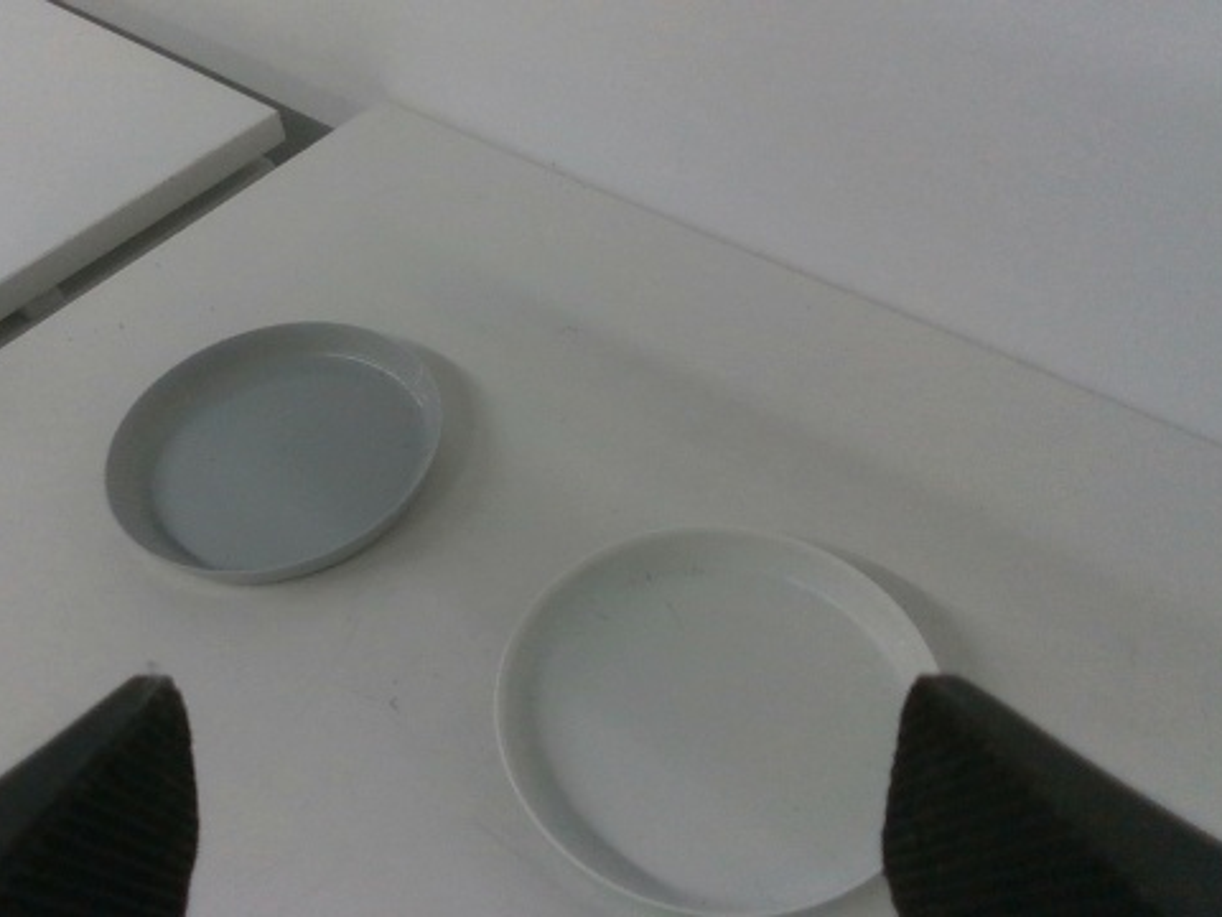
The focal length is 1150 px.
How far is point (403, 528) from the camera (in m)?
0.585
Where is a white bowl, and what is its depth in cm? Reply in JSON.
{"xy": [711, 714], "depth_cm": 49.4}
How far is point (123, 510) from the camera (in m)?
0.598
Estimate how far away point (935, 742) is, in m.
0.108
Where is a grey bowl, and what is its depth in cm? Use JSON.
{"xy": [278, 447], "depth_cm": 62.8}
